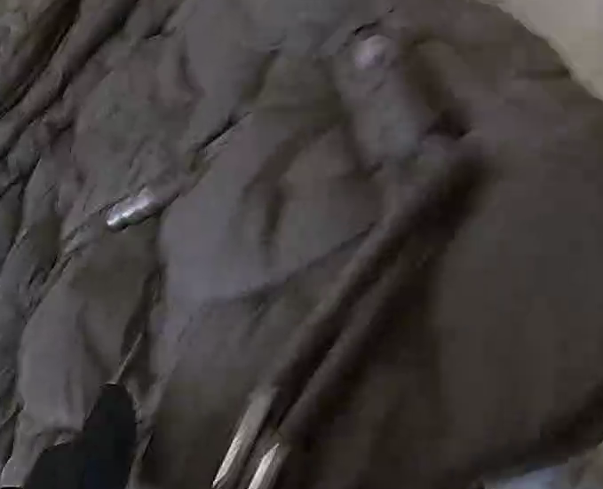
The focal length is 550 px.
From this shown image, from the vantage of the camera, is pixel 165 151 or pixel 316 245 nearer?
pixel 316 245

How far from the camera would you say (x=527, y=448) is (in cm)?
7.9

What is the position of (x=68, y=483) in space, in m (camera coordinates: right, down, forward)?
(-0.036, 0.038, 0.075)

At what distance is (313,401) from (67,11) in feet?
1.149

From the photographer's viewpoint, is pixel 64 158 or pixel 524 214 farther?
pixel 64 158

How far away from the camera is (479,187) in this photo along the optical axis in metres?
0.104

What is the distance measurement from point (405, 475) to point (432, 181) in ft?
0.181

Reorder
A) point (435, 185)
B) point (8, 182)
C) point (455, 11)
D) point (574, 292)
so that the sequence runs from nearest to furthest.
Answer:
point (574, 292), point (435, 185), point (455, 11), point (8, 182)

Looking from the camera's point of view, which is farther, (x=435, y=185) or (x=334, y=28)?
(x=334, y=28)

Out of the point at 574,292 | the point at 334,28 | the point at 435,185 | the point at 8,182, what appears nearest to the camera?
the point at 574,292

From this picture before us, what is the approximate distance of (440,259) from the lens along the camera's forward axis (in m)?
0.101

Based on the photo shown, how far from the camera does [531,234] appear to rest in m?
0.092

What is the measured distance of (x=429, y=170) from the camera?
109 millimetres

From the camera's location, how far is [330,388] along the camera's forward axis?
0.316 ft

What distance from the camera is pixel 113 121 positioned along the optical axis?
287mm

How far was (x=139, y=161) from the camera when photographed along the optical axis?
229mm

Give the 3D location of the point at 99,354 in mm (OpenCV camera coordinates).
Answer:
(-69, 38, 176)

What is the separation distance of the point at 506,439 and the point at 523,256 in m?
0.032

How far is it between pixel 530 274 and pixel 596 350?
0.018 meters

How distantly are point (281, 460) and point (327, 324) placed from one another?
0.087ft

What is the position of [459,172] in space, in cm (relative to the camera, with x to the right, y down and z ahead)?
(3.2, -1.4, 10.6)

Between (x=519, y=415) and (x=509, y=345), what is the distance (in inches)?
0.48

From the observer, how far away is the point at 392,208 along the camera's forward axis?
4.26 inches
